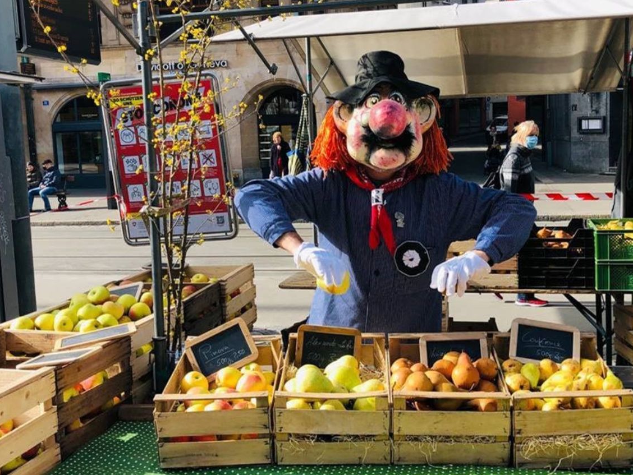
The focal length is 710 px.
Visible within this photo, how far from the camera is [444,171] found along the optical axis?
3373 mm

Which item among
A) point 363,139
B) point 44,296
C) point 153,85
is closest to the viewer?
point 363,139

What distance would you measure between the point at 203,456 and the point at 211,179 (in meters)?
4.75

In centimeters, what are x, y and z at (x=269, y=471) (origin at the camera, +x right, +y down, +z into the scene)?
(-15, 77, 238)

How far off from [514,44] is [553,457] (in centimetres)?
481

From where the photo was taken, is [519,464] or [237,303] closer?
[519,464]

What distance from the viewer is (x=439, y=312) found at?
11.1 feet

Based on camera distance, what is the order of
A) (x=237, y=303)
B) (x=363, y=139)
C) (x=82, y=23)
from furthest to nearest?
1. (x=82, y=23)
2. (x=237, y=303)
3. (x=363, y=139)

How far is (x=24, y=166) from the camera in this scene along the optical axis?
6290mm

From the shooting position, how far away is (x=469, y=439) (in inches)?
91.5

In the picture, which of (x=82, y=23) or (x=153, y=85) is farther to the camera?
(x=82, y=23)

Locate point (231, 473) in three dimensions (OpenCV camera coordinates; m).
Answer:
(-0.28, 0.77, 2.38)

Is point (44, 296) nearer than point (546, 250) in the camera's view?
No

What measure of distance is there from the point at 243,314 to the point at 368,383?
2.63m

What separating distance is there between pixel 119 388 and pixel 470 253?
151 centimetres

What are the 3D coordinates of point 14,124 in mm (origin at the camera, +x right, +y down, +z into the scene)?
(-2521, -951, 6027)

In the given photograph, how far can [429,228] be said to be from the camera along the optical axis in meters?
3.23

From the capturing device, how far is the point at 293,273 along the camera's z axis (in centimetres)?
1004

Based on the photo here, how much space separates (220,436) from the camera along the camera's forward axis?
2426 mm

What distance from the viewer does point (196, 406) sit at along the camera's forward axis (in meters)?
2.43

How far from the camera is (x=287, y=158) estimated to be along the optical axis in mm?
17254

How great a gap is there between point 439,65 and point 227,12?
3798mm

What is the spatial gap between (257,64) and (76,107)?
7.21 meters
